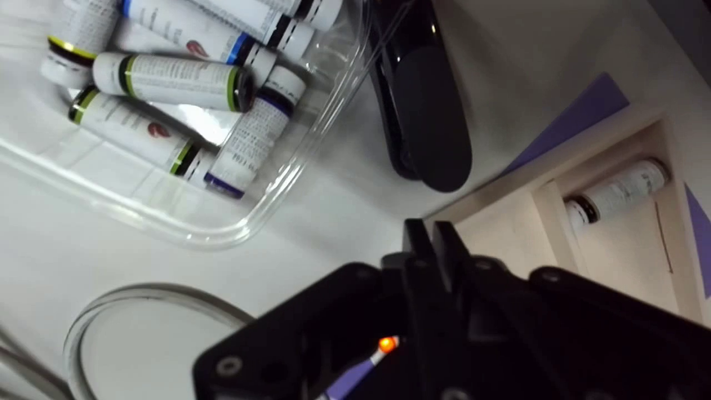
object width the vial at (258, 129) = 2.3 centimetres
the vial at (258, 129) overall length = 7.7 centimetres
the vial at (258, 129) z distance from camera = 22.7 centimetres
